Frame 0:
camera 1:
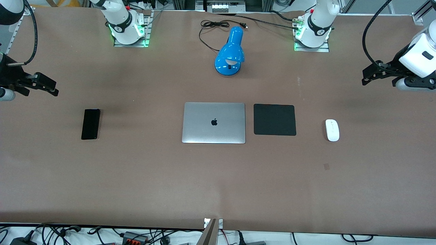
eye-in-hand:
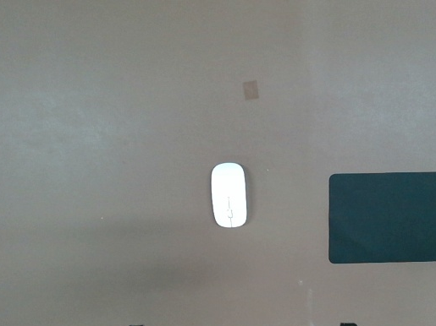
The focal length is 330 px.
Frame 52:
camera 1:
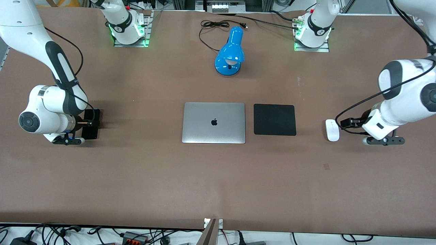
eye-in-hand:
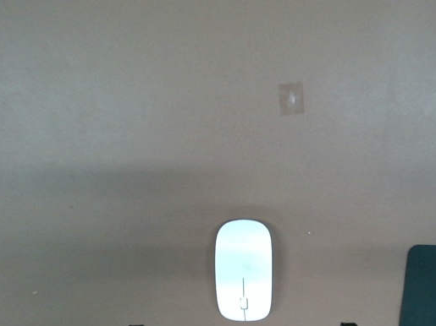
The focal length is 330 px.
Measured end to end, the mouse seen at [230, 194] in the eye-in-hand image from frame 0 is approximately 11.1cm.
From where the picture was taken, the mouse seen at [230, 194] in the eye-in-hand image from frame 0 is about 56.4cm away.
